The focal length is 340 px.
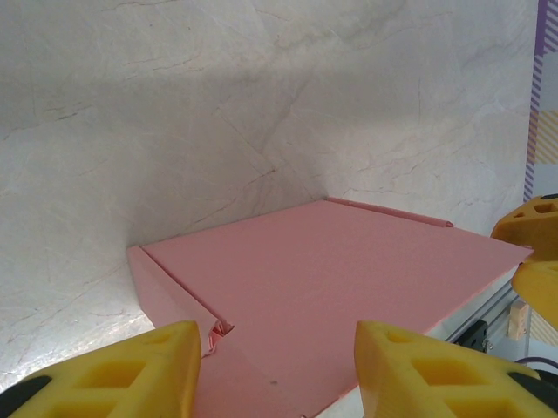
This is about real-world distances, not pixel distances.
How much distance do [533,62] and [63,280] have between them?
0.616m

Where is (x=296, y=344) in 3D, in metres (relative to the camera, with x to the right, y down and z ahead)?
(0.007, 0.041, 0.105)

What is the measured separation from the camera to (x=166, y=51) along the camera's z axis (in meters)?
0.184

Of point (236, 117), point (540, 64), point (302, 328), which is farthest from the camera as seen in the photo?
point (540, 64)

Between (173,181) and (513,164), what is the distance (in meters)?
0.508

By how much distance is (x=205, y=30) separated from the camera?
19.5 cm

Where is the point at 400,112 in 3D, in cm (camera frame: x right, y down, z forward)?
(11.7, -9.0, 31.5)

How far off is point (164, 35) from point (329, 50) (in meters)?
0.124

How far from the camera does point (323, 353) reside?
0.100 metres

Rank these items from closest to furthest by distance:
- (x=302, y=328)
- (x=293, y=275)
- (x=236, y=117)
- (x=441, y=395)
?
(x=441, y=395)
(x=302, y=328)
(x=293, y=275)
(x=236, y=117)

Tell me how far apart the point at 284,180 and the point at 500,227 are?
137mm

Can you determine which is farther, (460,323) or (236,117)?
(460,323)

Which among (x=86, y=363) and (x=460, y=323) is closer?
(x=86, y=363)

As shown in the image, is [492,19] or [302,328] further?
[492,19]

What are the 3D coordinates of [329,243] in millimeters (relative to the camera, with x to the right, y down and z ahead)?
(29, 18, 182)

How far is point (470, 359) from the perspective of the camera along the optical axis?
67 mm

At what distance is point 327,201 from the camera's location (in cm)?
26.4

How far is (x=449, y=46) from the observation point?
0.348 meters

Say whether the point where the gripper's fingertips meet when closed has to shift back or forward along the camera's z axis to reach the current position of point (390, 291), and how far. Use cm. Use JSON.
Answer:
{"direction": "forward", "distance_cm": 4.0}

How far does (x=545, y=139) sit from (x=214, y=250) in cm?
62.4

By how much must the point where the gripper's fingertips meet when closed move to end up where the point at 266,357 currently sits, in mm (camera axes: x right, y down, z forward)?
(-3, 8, 8)

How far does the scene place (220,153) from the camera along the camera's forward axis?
213mm

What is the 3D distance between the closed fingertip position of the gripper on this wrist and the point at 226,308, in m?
0.038

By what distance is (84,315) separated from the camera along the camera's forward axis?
179mm

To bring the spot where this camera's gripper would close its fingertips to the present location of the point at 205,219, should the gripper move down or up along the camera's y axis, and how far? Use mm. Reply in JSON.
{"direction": "up", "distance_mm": 29}

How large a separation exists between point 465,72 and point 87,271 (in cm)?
40.9

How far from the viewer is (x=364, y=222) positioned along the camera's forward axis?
0.210 metres
